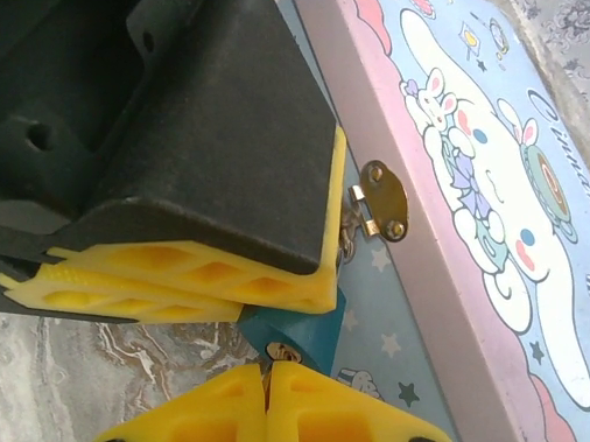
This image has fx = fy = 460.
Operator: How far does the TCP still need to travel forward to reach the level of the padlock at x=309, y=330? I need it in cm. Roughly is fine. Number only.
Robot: 1
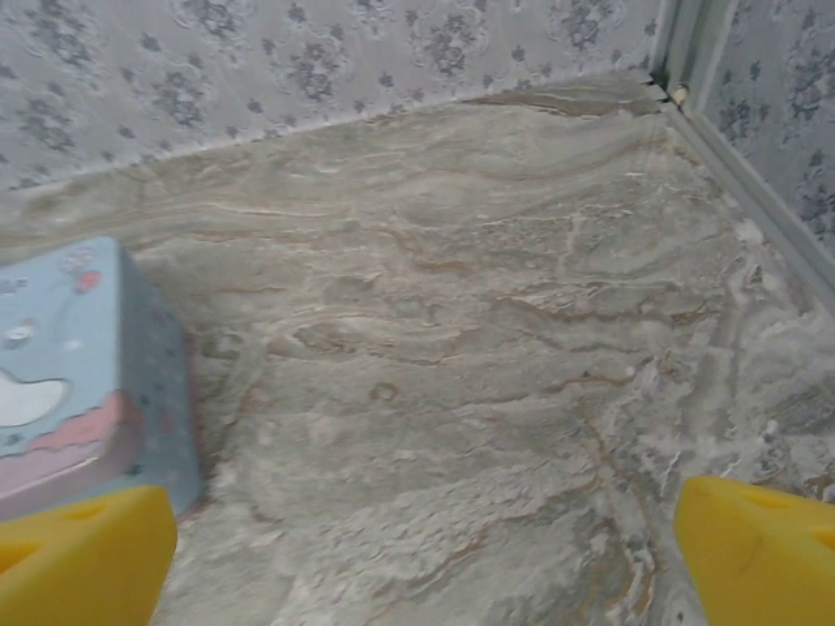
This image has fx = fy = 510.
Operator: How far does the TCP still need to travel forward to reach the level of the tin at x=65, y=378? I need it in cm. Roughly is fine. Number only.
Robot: 10
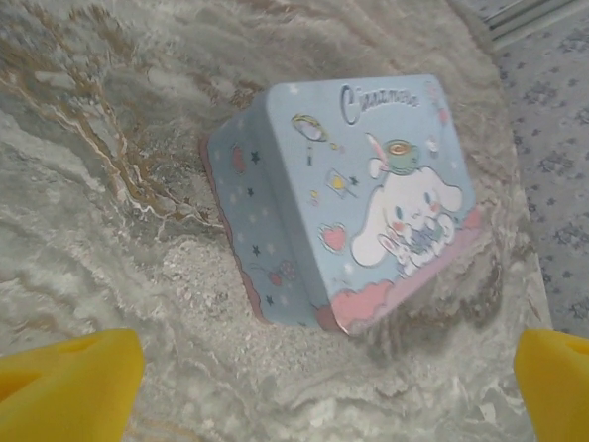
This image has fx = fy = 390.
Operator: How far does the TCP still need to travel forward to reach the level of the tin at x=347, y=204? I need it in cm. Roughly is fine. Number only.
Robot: 11
